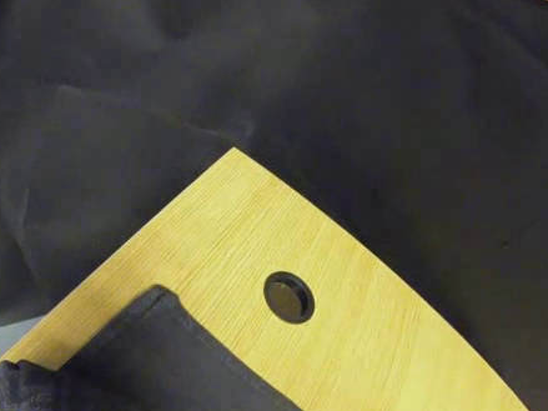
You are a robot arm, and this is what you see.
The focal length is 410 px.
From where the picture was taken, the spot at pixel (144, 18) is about 0.450 metres away.
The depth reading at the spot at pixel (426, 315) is 0.467 metres.
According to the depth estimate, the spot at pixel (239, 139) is 0.534 metres from the camera.
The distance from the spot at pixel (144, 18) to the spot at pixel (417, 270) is 0.505 metres.
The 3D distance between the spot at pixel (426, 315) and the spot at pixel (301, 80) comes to 0.351 metres.
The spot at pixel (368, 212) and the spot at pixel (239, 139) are 0.200 metres apart.
